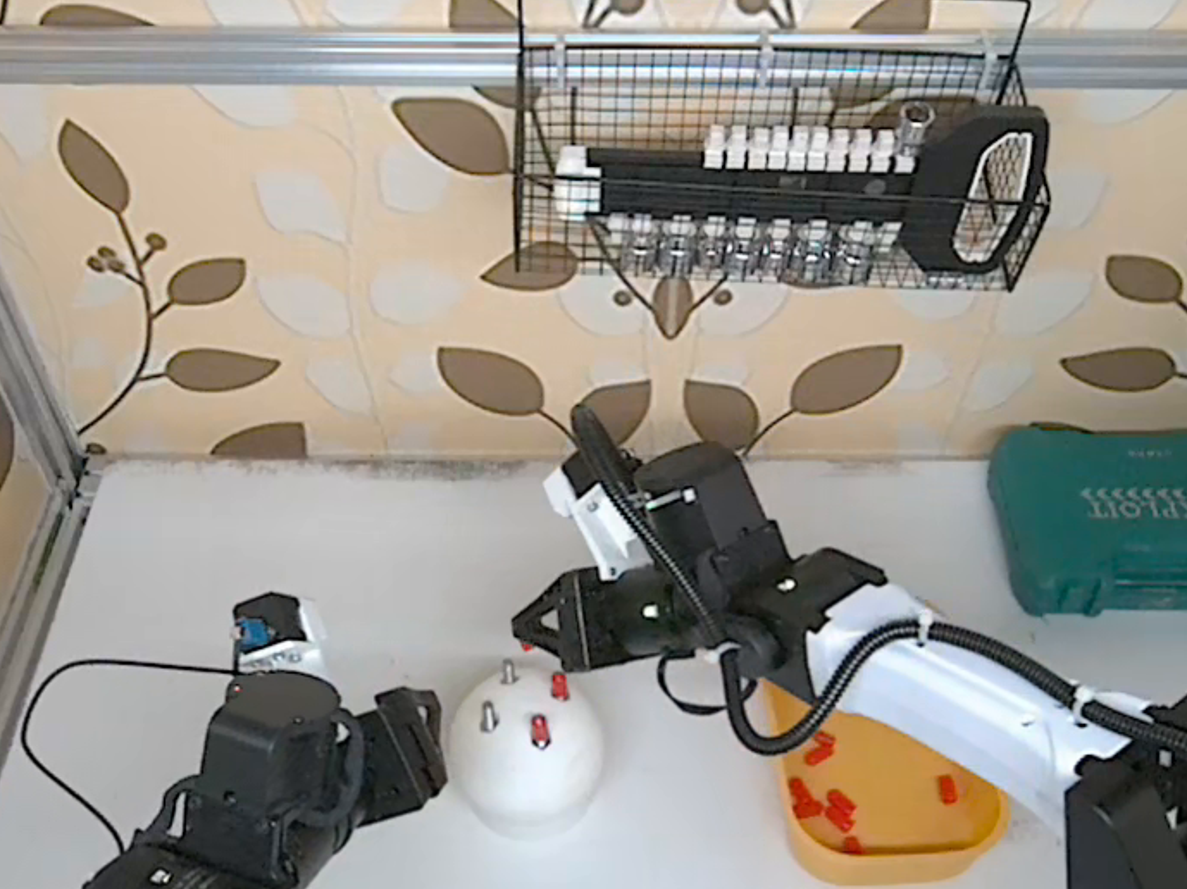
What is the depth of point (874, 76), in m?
0.932
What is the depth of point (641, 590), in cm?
80.8
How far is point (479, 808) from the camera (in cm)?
96.1
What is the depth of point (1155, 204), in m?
1.048
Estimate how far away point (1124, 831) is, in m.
0.528
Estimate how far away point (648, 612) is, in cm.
80.0
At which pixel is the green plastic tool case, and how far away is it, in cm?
(1096, 521), 112.5 cm
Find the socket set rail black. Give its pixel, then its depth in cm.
(962, 190), 85.6 cm
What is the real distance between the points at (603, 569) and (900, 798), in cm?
33.8
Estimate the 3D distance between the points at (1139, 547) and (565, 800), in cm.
56.1
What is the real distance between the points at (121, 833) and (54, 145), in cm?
63.2
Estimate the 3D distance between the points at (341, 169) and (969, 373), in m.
0.596
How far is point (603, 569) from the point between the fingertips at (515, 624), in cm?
11.2
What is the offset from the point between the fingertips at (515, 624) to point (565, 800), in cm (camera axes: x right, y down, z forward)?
3.6, 12.8, 1.2
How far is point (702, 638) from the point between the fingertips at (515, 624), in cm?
20.5
